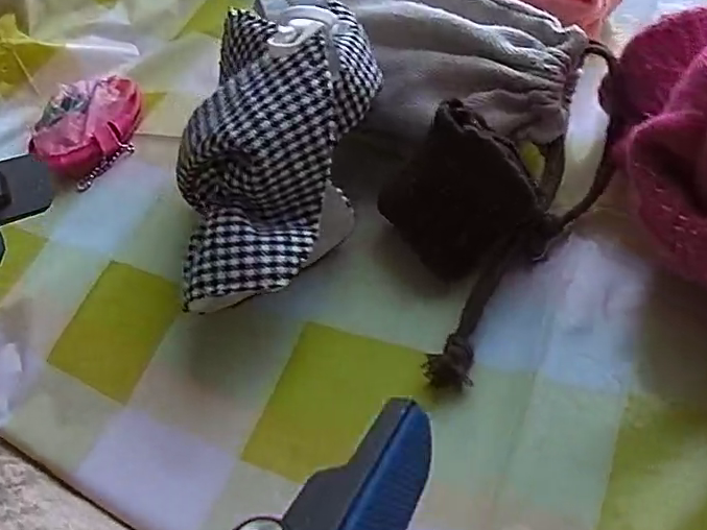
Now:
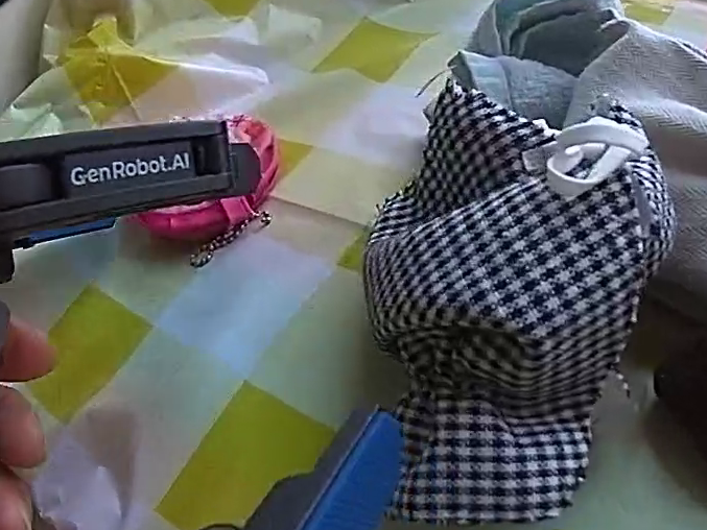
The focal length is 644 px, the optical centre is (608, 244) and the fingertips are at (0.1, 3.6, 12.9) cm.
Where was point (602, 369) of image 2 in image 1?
[318, 182]
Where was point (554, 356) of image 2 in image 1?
[274, 167]
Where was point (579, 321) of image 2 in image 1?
[289, 142]
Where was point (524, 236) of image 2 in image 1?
[253, 88]
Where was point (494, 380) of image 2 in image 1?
[242, 192]
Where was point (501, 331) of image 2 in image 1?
[240, 155]
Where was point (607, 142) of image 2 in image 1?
[308, 18]
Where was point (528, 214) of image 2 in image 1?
[257, 74]
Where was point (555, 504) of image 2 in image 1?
[282, 276]
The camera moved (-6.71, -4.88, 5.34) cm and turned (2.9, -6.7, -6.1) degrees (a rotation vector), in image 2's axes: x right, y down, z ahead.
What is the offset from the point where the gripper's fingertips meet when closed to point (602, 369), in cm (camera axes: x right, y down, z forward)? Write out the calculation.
Same point in image 1: (318, 182)
Lens distortion: too large to triangulate
Estimated depth ≈ 15.2 cm
Right of the camera = (x - centre x) · depth / focal length = (602 - 608) · 15.2 / 644 = -0.1 cm
Down from the camera = (y - centre y) · depth / focal length = (369 - 244) · 15.2 / 644 = 3.0 cm
Offset = (right, down, depth) - fingertips = (-0.1, 3.0, 15.2) - (0.1, 3.6, 12.9) = (-0.2, -0.6, 2.3) cm
Between the fingers? no
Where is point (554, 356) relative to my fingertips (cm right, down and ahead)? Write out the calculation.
Same point in image 1: (274, 167)
Lens distortion: too large to triangulate
Estimated depth ≈ 13.5 cm
Right of the camera = (x - centre x) · depth / focal length = (554 - 608) · 13.5 / 644 = -1.1 cm
Down from the camera = (y - centre y) · depth / focal length = (356 - 244) · 13.5 / 644 = 2.3 cm
Offset = (right, down, depth) - fingertips = (-1.1, 2.3, 13.5) - (0.1, 3.6, 12.9) = (-1.2, -1.3, 0.6) cm
Between the fingers? maybe
